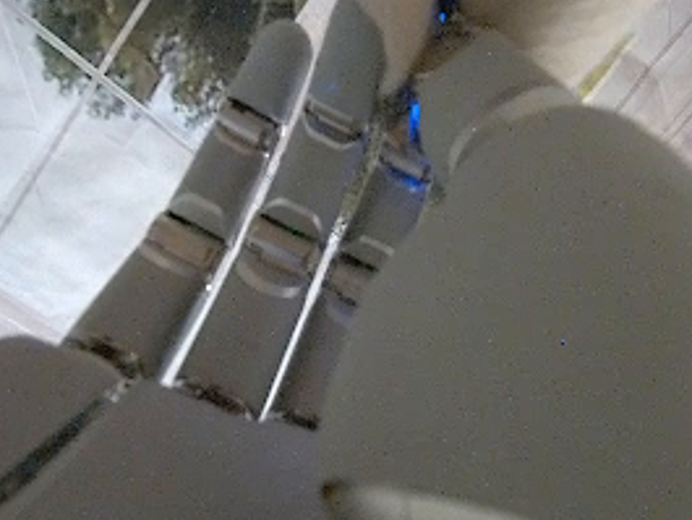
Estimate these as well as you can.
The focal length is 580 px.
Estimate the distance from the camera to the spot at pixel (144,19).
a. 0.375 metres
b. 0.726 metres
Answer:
a.
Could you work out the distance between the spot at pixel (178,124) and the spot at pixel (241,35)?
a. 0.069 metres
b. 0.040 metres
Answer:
a.
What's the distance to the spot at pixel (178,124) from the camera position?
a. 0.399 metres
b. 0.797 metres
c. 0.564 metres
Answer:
a.
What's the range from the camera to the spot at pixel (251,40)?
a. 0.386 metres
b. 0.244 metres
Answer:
a.
